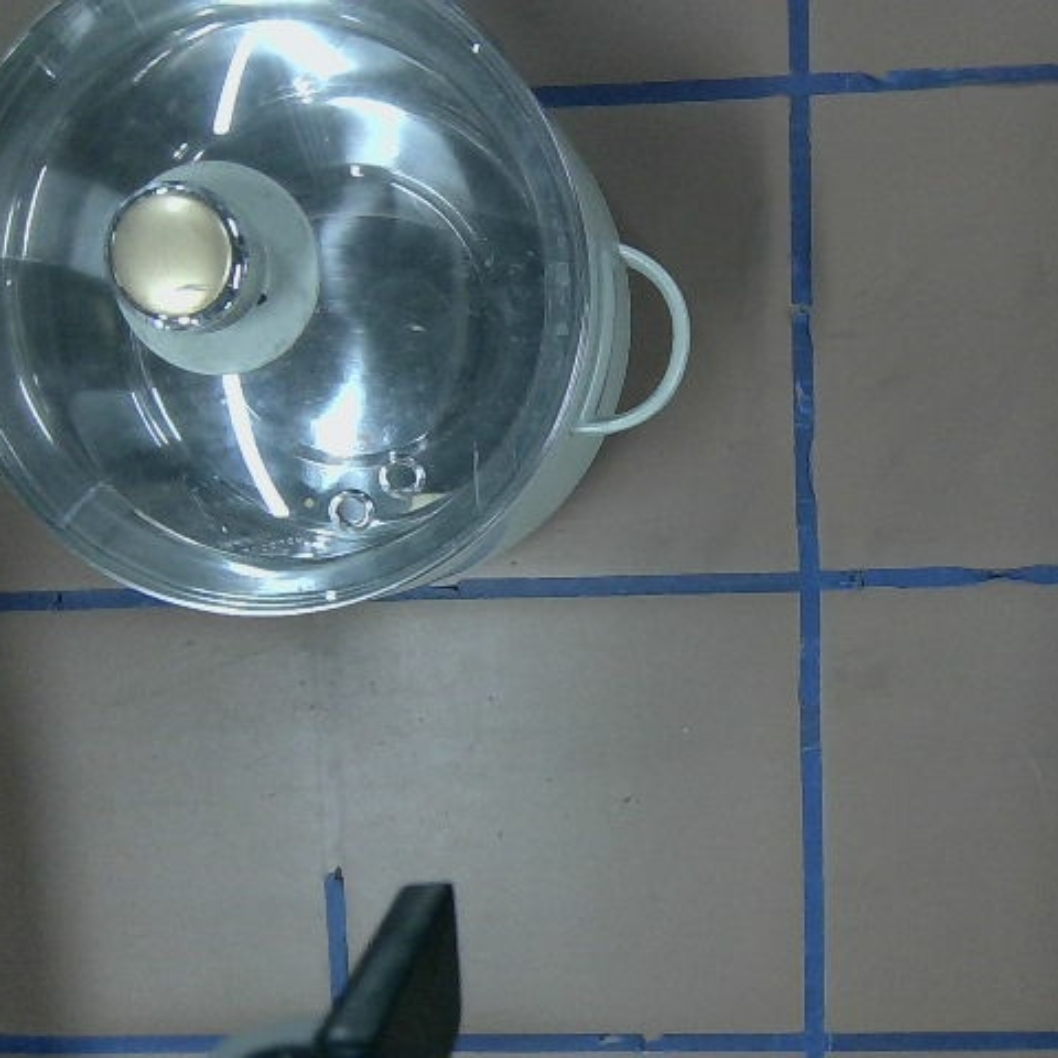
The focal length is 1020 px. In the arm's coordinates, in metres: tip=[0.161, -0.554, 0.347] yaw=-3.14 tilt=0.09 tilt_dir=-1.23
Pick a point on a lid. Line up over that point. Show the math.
Lid: pixel (281, 243)
Spot straight below the gripper: (739, 639)
Error right in the picture ≈ -0.147 m
Error up in the picture ≈ 0.152 m
Picture right, in the arm's axes = (cos(yaw), sin(yaw)) = (cos(-3.14), sin(-3.14)) = (-1.000, -0.002)
Picture up, in the arm's axes = (-sin(yaw), cos(yaw)) = (0.002, -1.000)
Move = error right · picture right + error up · picture up = -0.147 · (-1.000, -0.002) + 0.152 · (0.002, -1.000) = (0.147, -0.152) m
Goal = tip + move = (0.161, -0.554) + (0.147, -0.152) = (0.308, -0.706) m
Distance to move = √(0.147² + (-0.152)²) = 0.211 m
Lined up before moving (within 0.02 m)? 0.211 ≥ 0.02, so no
